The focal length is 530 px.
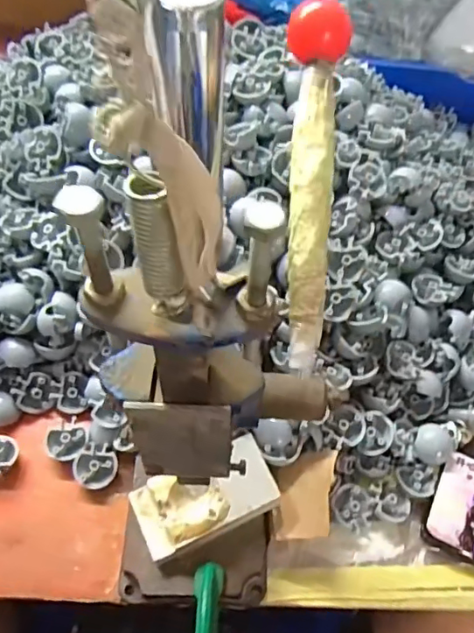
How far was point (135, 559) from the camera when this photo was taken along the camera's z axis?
1.307 feet

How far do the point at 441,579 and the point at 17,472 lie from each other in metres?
0.380

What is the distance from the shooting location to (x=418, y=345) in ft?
1.625

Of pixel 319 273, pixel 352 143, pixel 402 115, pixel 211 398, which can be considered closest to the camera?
pixel 211 398

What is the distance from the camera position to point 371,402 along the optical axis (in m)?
0.468

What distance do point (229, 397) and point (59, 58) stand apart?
1.689 ft

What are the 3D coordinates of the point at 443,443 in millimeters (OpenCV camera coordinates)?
(188, 115, 459)

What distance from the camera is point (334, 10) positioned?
0.309m

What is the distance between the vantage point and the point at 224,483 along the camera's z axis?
41.1 centimetres

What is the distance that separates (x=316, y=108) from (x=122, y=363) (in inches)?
6.98

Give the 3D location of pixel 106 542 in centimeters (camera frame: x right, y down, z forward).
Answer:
(-11.1, 19.2, 43.9)

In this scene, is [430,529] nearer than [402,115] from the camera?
Yes

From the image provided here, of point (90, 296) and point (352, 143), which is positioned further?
point (352, 143)

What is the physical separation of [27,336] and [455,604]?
44.2cm

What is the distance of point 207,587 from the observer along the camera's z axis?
378 millimetres

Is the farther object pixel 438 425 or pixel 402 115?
pixel 402 115

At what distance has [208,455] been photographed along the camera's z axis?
29.7 cm

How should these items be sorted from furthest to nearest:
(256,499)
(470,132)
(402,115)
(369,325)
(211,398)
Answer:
(470,132) > (402,115) > (369,325) > (256,499) > (211,398)

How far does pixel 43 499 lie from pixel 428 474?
13.51 inches

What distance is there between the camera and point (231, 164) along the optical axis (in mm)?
510

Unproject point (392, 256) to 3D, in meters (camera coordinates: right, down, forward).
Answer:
(0.149, -0.057, 0.499)

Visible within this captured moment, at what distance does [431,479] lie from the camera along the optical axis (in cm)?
45.6

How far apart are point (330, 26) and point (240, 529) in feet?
1.165
